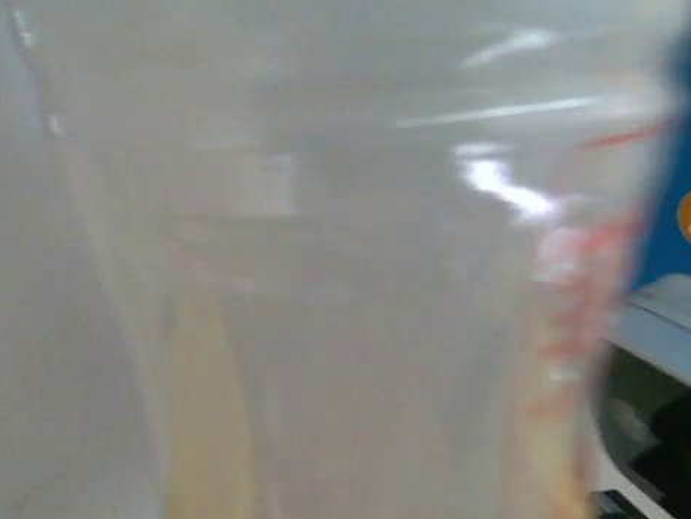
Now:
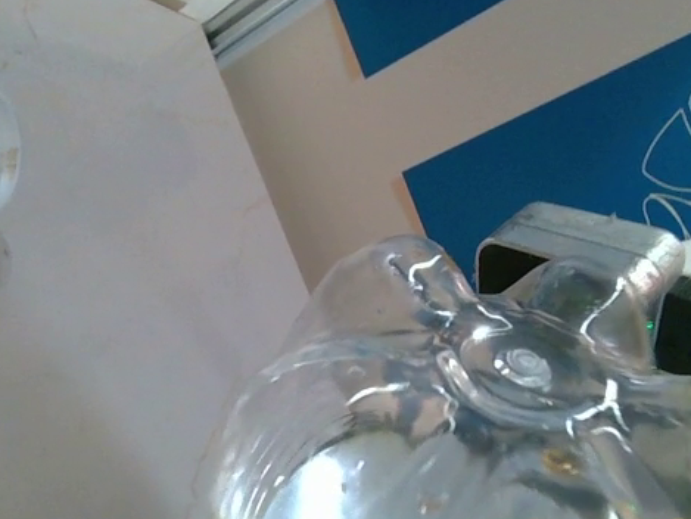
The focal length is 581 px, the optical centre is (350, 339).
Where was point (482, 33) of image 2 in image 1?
out of view
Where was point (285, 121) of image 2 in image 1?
out of view
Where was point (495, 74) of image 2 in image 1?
out of view
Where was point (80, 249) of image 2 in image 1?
[107, 43]
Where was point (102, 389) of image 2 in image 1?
[126, 215]
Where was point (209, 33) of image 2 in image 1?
out of view
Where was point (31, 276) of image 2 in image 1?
[42, 59]
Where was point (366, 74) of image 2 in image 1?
out of view
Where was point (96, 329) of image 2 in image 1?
[123, 143]
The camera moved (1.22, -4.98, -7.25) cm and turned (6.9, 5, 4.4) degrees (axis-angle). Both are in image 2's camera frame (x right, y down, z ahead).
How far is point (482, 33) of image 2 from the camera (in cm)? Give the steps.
In image 1: out of view, so can't triangulate
Estimated depth ≈ 59.0 cm
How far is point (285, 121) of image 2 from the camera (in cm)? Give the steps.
In image 1: out of view, so can't triangulate
Estimated depth ≈ 68.5 cm
